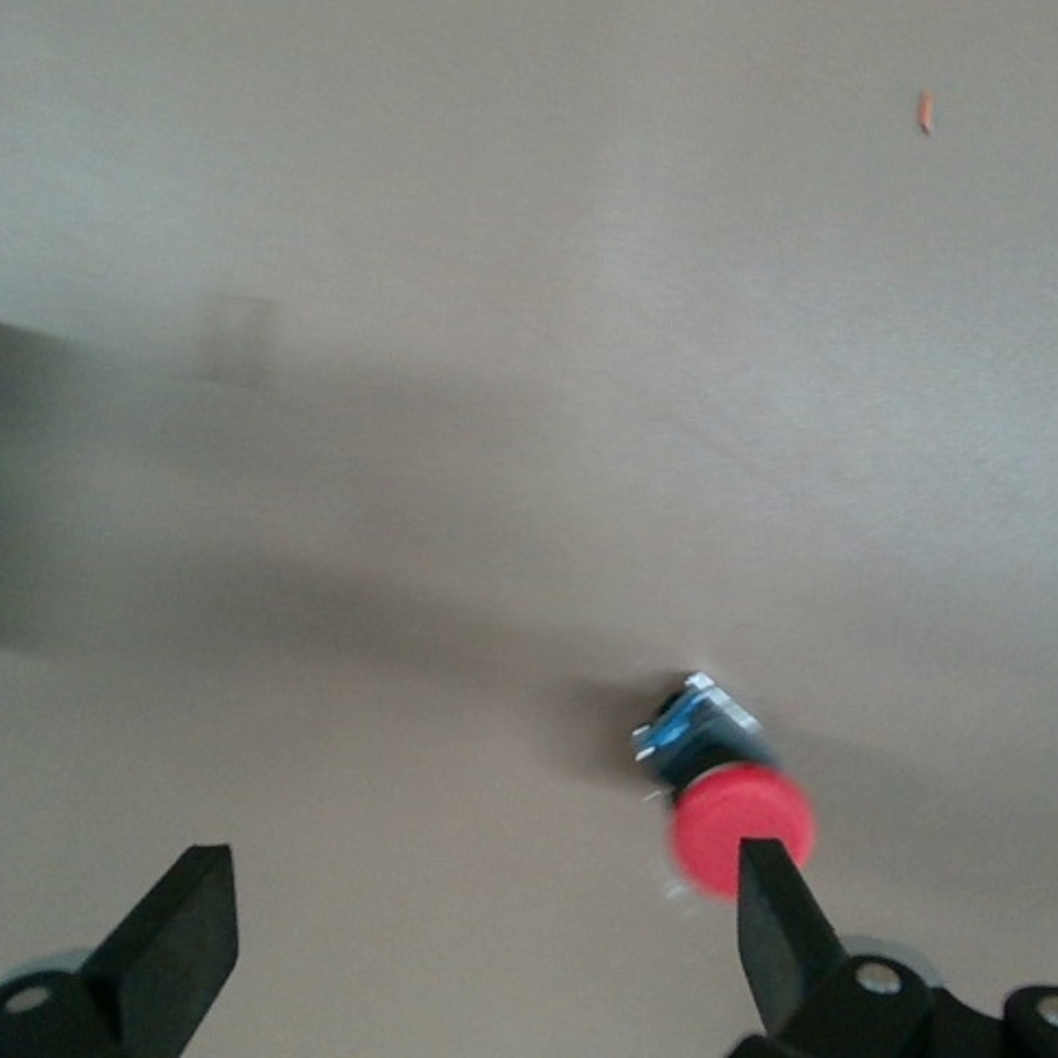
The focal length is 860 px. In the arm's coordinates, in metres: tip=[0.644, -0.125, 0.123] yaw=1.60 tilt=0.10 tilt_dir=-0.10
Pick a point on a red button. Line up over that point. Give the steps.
Red button: at (737, 803)
Where the gripper would land: (519, 644)
Error right in the picture ~ 0.061 m
Error up in the picture ~ -0.023 m
Picture right, in the arm's axes = (cos(yaw), sin(yaw)) = (cos(1.60), sin(1.60)) = (-0.029, 1.000)
Picture up, in the arm's axes = (-sin(yaw), cos(yaw)) = (-1.000, -0.029)
Move = error right * picture right + error up * picture up = 0.061 * (-0.029, 1.000) + (-0.023) * (-1.000, -0.029) = (0.021, 0.062) m
New position = tip + move = (0.644, -0.125) + (0.021, 0.062) = (0.665, -0.063) m
Distance to move = sqrt(0.021**2 + 0.062**2) = 0.065 m
Lined up before the move (within 0.02 m)? 0.065 >= 0.02, so no
